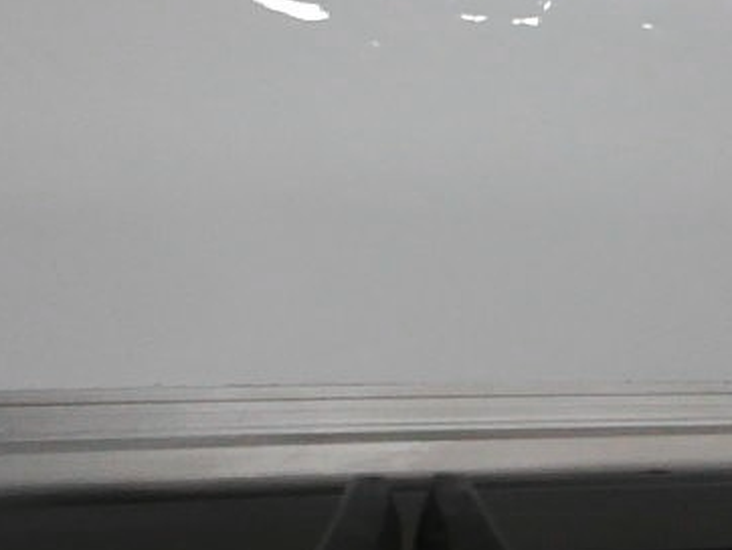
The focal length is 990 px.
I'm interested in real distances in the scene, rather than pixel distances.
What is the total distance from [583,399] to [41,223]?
10.8 cm

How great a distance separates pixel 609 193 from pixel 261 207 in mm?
71

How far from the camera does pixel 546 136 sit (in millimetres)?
202

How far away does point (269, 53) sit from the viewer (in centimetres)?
19.4

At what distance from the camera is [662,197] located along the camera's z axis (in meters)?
0.205

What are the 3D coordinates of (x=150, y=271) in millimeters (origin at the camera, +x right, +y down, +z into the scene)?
(-39, -1, 185)

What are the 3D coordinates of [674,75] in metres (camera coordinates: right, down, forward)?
(0.065, -0.042, 0.209)

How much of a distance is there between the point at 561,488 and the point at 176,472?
0.070m

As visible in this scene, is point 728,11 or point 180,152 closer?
point 180,152

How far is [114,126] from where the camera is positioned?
18.7 centimetres

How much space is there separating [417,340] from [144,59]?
2.91 inches

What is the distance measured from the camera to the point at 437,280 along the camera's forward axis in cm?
19.5

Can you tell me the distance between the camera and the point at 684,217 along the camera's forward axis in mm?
205

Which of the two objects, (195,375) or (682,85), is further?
(682,85)

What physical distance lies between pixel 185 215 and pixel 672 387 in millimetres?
103

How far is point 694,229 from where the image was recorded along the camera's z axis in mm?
205

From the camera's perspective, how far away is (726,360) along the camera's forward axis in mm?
204

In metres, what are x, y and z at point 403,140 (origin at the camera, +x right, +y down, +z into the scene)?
(0.007, -0.027, 0.197)

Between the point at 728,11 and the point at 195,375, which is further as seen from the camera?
the point at 728,11

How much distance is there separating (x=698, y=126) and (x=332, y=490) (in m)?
0.108

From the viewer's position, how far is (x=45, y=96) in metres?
0.185
